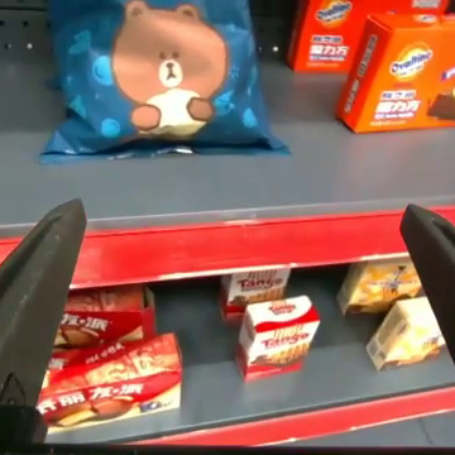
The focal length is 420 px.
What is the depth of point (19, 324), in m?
0.081
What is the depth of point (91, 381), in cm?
53.1
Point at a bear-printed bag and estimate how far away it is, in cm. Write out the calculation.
Location: (158, 61)
Edges: (60, 81), (258, 81)
Apparent span = 258 - 60 = 198 px
Real span ≈ 16.1 cm
Depth = focal length * real span / apparent span = 420 * 16.1 / 198 = 34.2 cm
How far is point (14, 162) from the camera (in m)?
0.343
